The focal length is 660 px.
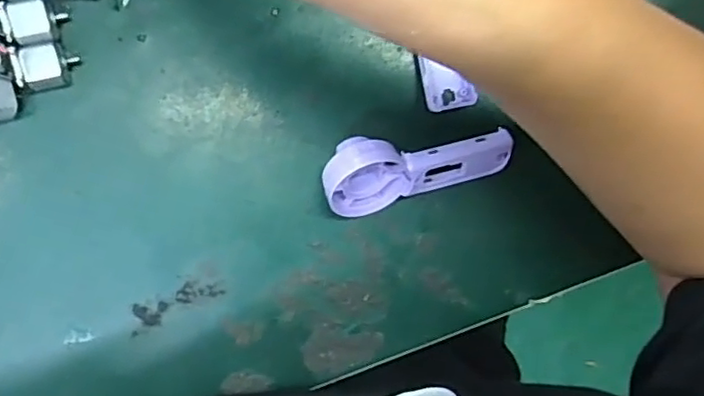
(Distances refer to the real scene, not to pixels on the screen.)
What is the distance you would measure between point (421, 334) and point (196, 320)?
0.114 meters

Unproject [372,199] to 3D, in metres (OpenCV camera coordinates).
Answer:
(0.010, 0.001, 0.319)

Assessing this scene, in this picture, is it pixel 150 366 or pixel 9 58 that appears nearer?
pixel 9 58

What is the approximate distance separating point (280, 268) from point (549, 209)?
0.143m

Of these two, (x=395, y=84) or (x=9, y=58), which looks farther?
(x=395, y=84)

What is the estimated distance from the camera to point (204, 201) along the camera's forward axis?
1.049 ft

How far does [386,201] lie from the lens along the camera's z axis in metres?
0.320

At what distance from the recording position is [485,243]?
34.5 centimetres

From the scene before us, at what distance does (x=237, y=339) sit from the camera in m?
0.325

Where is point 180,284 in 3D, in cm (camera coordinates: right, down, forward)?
(-8.3, 4.2, 31.8)

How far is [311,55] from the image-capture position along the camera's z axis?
12.71 inches

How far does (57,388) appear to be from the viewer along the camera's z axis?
312 millimetres

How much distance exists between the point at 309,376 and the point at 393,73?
0.158 meters

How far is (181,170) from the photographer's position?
31.9 cm

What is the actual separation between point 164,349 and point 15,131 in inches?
4.91

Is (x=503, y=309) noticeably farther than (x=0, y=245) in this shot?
Yes

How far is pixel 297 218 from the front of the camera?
1.064ft

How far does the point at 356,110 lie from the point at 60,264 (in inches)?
6.33

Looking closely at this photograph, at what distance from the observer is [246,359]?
0.326 meters

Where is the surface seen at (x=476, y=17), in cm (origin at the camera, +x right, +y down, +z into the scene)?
(3.1, -4.5, 16.5)

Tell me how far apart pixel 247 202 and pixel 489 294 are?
5.31 inches
